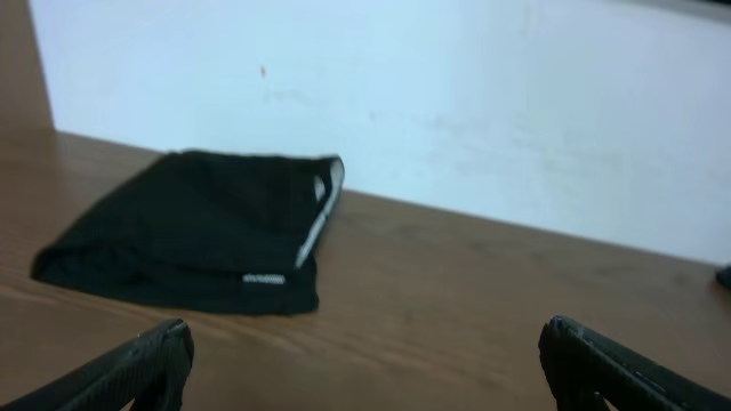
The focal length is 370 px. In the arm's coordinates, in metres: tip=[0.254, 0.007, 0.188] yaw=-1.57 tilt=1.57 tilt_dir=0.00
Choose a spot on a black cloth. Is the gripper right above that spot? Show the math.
Black cloth: pixel (191, 240)
Where the gripper would land: below the image
Offset right in the image ≈ -0.146 m
Offset up in the image ≈ 0.244 m
Image right, in the arm's axes = (cos(yaw), sin(yaw)) = (cos(-1.57), sin(-1.57)) = (0.001, -1.000)
Image up, in the arm's axes = (-sin(yaw), cos(yaw)) = (1.000, 0.001)
Move = offset right × image right + offset up × image up = -0.146 × (0.001, -1.000) + 0.244 × (1.000, 0.001) = (0.244, 0.146) m
Target = tip + move = (0.254, 0.007) + (0.244, 0.146) = (0.498, 0.153) m
Length of the move = √(0.244² + 0.146²) = 0.284 m
Lined up (within 0.02 m)? 0.284 ≥ 0.02, so no
